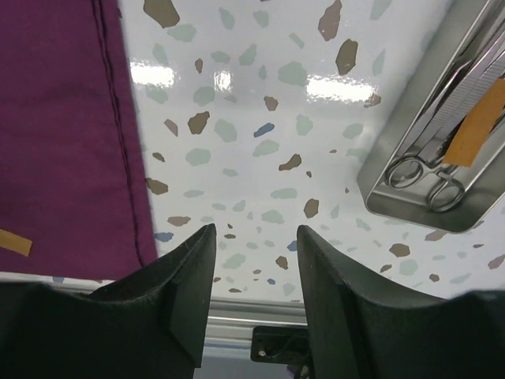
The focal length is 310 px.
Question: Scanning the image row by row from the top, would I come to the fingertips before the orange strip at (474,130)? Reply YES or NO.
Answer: NO

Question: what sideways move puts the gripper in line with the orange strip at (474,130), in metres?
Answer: right by 0.14 metres

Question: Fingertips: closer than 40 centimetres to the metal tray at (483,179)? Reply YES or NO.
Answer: YES

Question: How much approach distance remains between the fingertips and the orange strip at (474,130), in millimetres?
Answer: 81 millimetres

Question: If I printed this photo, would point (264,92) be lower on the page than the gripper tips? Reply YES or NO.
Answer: NO

